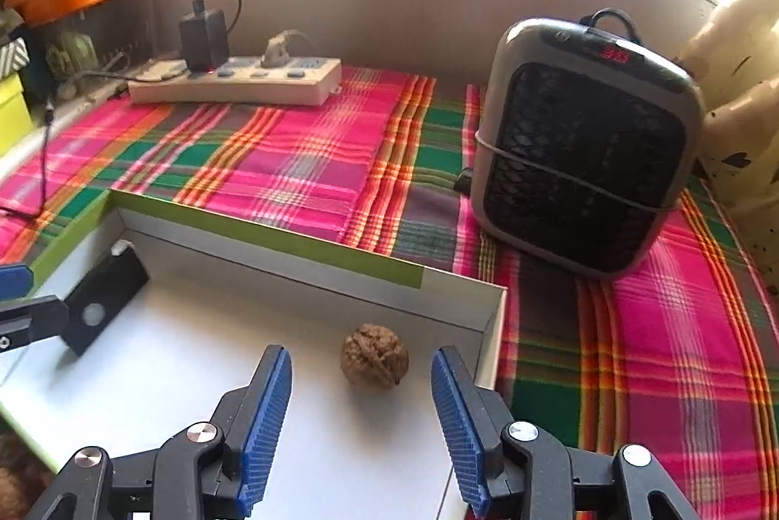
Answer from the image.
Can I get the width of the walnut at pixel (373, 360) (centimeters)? 2.7 centimeters.
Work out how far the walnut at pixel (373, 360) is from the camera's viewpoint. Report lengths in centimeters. 15.2 centimeters.
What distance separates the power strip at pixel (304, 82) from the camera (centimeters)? 34.7 centimeters.
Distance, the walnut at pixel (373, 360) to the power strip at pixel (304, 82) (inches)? 11.4 inches.
